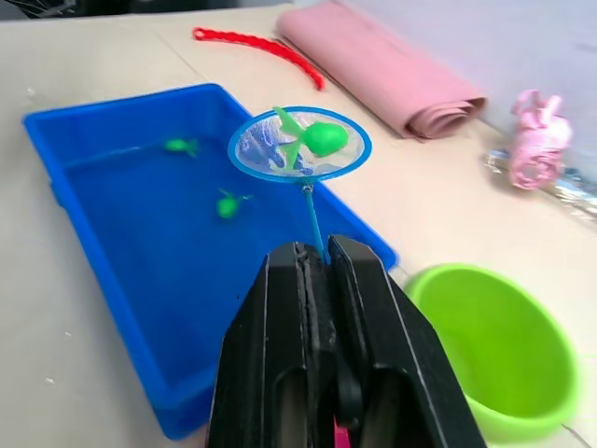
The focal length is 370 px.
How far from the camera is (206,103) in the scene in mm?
415

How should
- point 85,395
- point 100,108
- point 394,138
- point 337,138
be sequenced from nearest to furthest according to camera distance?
point 337,138 → point 85,395 → point 100,108 → point 394,138

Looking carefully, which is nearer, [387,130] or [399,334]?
[399,334]

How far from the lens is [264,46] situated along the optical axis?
70.7 centimetres

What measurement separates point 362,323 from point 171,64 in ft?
2.11

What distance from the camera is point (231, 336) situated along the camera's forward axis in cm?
6.5

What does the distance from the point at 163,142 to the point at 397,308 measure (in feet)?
1.31

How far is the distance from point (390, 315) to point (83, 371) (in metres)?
0.28

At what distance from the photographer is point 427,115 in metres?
0.57

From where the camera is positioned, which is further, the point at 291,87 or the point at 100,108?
the point at 291,87

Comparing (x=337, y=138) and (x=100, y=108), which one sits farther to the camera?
(x=100, y=108)

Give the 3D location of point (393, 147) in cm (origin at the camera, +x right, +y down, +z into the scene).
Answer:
(14.4, -11.4, 55.5)

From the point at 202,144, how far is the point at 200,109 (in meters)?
0.04

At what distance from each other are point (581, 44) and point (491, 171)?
8.99 inches

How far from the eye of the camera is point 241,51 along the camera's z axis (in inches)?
26.87

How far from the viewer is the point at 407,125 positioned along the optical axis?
58.9 centimetres

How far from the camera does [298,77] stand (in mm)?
652

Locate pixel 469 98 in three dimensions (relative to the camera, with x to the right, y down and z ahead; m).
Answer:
(0.295, -0.212, 0.624)

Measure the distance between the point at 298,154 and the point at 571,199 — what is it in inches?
20.73

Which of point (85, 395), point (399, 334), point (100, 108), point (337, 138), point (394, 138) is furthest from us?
point (394, 138)

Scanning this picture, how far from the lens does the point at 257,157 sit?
191mm

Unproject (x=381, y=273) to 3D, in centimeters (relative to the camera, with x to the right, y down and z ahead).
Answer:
(1.6, 1.0, 7.1)

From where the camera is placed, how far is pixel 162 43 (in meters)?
0.65
